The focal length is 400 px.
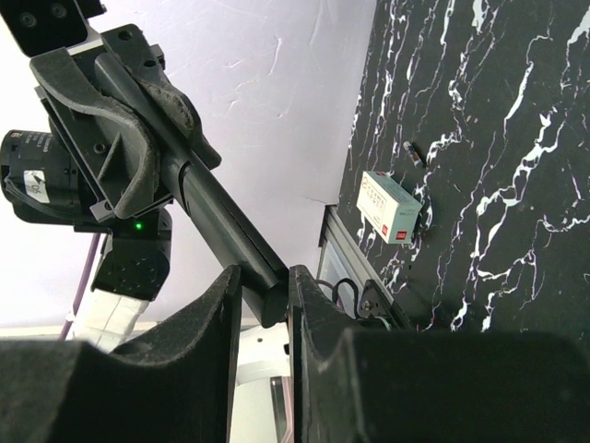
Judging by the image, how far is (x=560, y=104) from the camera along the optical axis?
30.8cm

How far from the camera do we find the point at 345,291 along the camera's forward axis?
0.709 meters

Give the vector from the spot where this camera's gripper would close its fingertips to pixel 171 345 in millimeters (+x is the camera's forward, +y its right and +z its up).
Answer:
(-76, -12, -4)

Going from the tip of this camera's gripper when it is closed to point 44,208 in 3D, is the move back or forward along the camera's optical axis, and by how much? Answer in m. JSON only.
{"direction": "forward", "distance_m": 0.149}

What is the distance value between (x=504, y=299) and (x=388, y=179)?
0.240m

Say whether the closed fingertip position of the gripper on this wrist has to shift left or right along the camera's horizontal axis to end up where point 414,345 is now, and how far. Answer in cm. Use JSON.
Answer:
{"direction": "right", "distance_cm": 2.1}

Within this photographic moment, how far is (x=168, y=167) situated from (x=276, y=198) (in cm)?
59.0

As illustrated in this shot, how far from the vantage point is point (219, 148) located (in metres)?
0.689

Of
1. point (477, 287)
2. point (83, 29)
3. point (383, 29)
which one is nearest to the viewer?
point (83, 29)

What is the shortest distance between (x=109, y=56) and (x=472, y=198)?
1.124ft

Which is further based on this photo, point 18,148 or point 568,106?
point 568,106

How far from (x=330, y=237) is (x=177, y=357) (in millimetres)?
747

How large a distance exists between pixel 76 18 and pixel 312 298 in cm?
24.7

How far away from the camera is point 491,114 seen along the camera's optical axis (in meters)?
0.378

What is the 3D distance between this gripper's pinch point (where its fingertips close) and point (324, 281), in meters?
0.682

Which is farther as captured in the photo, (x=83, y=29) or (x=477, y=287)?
(x=477, y=287)

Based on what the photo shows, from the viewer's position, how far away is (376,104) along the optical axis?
61.1 cm

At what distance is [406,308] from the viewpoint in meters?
0.521

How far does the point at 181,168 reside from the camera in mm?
165

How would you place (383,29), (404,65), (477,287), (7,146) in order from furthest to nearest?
(383,29)
(404,65)
(477,287)
(7,146)

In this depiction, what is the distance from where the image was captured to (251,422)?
3.596 ft

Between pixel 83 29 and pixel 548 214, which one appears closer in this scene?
pixel 83 29

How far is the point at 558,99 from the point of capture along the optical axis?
31.0 centimetres

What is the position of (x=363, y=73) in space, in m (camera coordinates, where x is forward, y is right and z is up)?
(0.656, 0.112, 0.242)

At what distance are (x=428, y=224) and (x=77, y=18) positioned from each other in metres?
0.394

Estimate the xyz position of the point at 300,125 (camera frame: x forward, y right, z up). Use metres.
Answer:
(0.700, 0.009, 0.166)

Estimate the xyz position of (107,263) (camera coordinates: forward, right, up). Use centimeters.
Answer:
(33.2, -15.8, -3.5)
